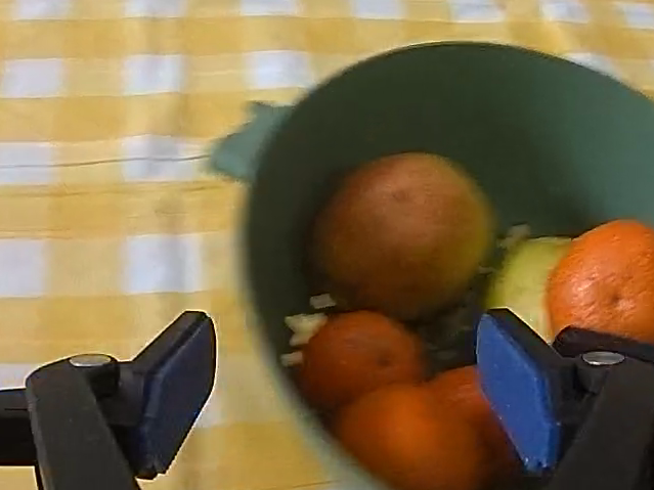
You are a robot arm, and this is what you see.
- Toward the brownish-green fruit near [406, 230]: must the small orange near [623, 276] shift left or right in the frame?
- left
- Looking through the camera, how would the pale yellow-green fruit near [521, 281] have to move, left/right, up/down and forward/back, to end up at the small orange near [623, 276]?
- right: 0.6 inches, up: 0.4 inches, back: 2.3 inches
- Does the brownish-green fruit near [406, 230] measure narrower than 3 inches? (yes/no)
- yes
